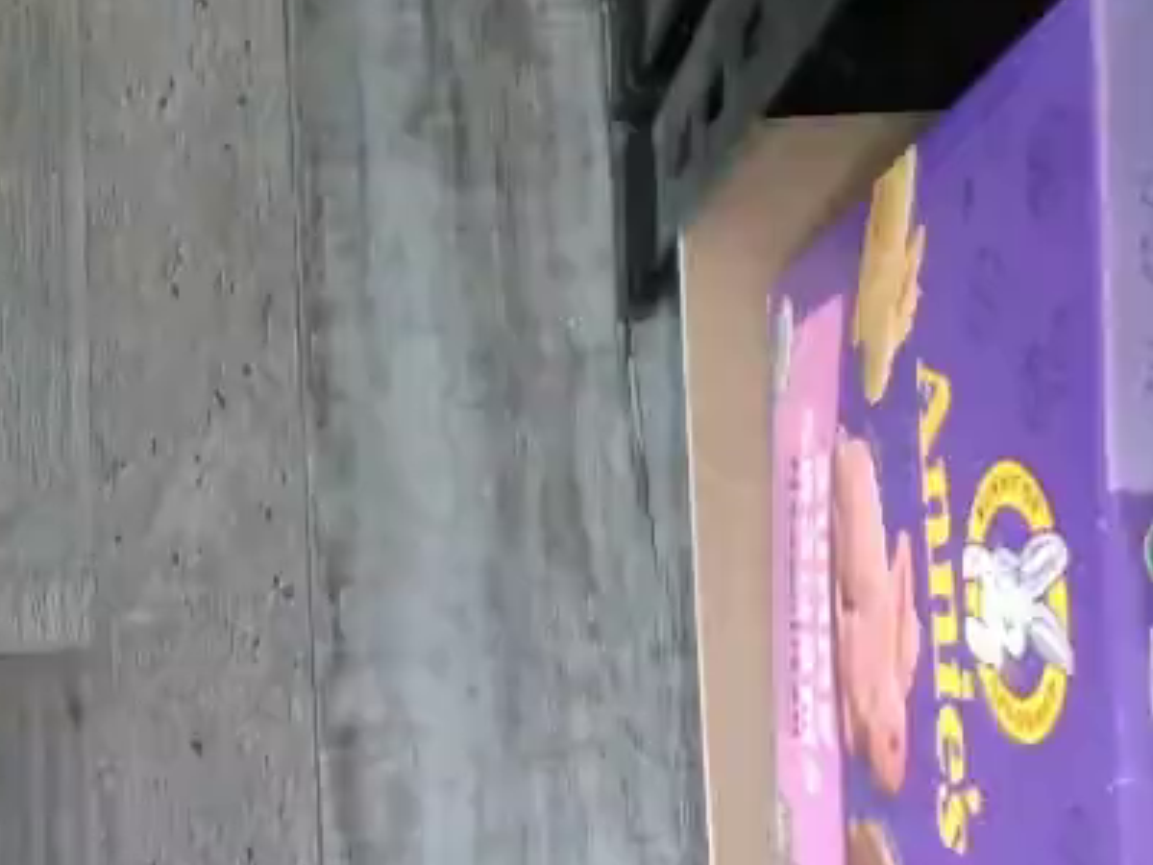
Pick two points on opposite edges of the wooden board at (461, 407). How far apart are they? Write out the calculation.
True size: about 8.5 cm
Edges: (309, 414), (632, 401)
Size in the image = sqrt((632 - 309)^2 + (414 - 401)^2) = 323 px
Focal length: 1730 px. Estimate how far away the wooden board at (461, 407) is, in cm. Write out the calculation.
Depth = focal length * true size / size in the image = 1730 * 8.5 / 323 = 45.5 cm
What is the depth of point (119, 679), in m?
0.450
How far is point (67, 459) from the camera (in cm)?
45.6
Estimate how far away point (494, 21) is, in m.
0.470
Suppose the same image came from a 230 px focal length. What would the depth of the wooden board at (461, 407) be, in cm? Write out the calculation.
Depth = focal length * true size / size in the image = 230 * 8.5 / 323 = 6.1 cm
